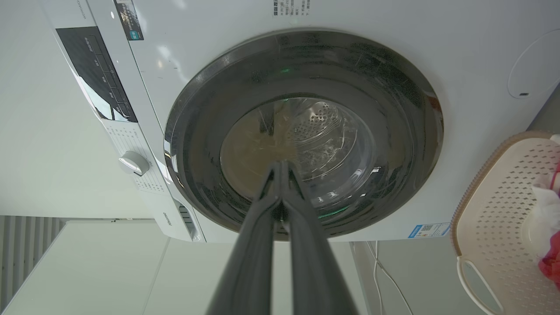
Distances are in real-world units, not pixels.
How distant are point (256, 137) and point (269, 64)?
0.184 meters

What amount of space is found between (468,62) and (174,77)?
461 mm

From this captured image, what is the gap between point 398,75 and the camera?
294 millimetres

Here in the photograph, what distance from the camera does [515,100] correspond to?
370 millimetres

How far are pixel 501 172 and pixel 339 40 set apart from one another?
15.64 inches

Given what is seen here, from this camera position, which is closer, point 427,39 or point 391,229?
point 427,39

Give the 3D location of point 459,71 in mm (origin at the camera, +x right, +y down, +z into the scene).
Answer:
(290, -131, 338)

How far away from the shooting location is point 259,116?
1.305 ft

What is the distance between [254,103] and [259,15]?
0.386ft

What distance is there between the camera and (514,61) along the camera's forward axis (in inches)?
12.96

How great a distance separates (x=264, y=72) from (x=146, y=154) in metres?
0.310

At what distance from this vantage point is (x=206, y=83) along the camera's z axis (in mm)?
292

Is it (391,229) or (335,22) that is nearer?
(335,22)

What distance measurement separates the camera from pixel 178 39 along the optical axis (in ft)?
0.993

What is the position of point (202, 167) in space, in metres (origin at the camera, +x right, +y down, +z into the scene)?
(-0.146, 0.027, 0.417)

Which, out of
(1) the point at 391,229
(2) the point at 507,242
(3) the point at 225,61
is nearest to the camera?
(3) the point at 225,61

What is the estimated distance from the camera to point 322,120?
0.436 metres

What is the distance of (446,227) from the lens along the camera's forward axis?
1.999 ft

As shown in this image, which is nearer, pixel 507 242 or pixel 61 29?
pixel 61 29

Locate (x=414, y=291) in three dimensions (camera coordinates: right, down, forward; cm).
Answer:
(55.4, 56.0, 85.6)

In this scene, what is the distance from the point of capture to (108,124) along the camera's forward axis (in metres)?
0.403

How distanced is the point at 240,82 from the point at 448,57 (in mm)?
317

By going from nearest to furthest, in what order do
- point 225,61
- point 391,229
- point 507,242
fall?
point 225,61 < point 507,242 < point 391,229
